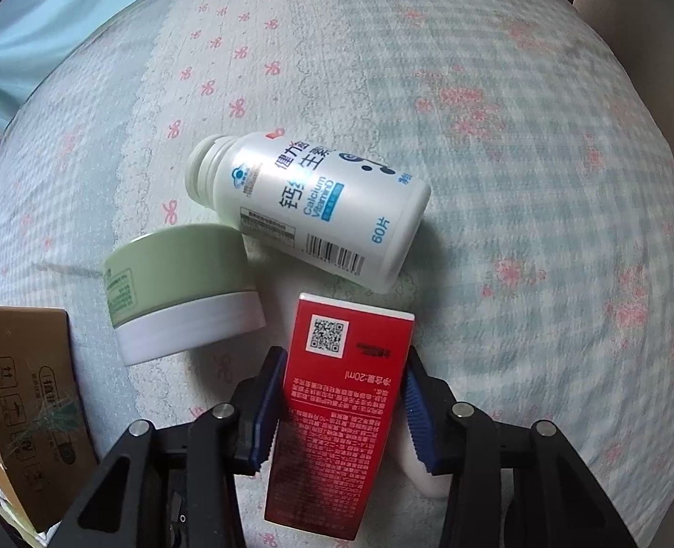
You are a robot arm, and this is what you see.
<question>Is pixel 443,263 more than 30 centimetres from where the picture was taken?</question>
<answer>No.</answer>
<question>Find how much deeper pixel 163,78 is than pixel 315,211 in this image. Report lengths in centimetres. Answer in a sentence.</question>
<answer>The depth of pixel 163,78 exceeds that of pixel 315,211 by 7.0 centimetres.</answer>
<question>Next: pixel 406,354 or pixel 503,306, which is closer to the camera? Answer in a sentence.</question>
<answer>Of pixel 406,354 and pixel 503,306, nearest the camera position is pixel 406,354.</answer>
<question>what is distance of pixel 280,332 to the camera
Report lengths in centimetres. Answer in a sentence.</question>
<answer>From the lens, pixel 280,332 is about 13.6 centimetres away.</answer>
